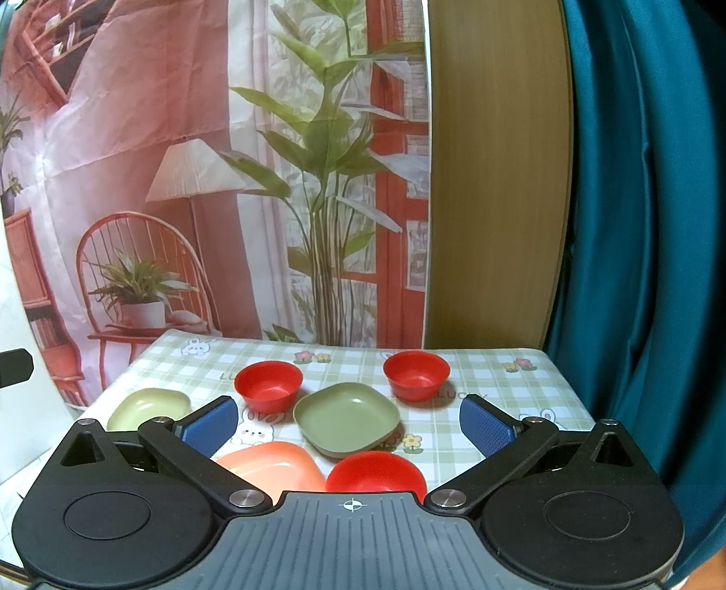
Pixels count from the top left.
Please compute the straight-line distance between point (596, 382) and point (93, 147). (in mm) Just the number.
1248

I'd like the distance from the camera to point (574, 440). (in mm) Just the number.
74

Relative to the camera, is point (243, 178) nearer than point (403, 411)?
No.

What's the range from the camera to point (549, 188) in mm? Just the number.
623

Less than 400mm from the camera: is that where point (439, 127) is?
No.

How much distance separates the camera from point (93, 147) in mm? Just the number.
573

